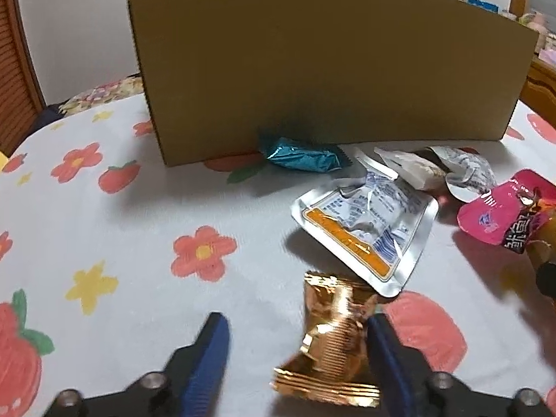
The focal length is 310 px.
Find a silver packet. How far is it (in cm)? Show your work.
Location: (373, 221)
Endpoints: (330, 181), (419, 257)
Apparent size = sqrt((419 - 330)**2 + (257 - 181)**2) = 117 px
Physical size ~ 6.3 cm
Depth = focal length * physical size / apparent size = 310 * 6.3 / 117 = 16.7 cm
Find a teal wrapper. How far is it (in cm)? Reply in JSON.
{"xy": [290, 153], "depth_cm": 17.5}
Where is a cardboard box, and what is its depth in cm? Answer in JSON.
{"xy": [312, 58], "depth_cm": 16.0}
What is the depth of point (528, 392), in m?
0.063
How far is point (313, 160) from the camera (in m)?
0.184
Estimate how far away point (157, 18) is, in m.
0.119
